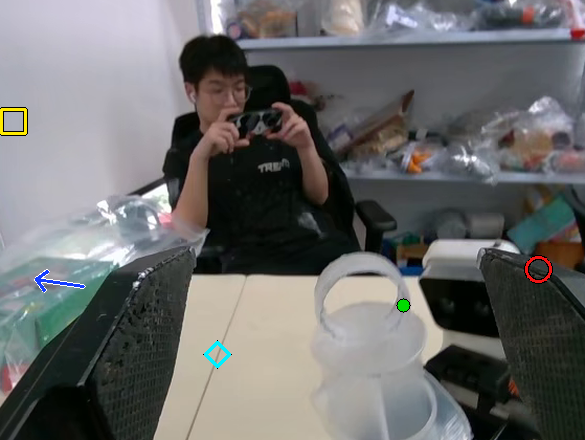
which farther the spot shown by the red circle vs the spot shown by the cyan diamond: The spot shown by the cyan diamond.
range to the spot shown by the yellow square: 0.876 m.
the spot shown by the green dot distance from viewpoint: 0.135 m.
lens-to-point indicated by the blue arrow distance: 0.505 m.
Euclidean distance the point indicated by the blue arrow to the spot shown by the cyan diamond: 0.243 m.
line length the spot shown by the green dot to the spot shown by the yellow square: 0.999 m.
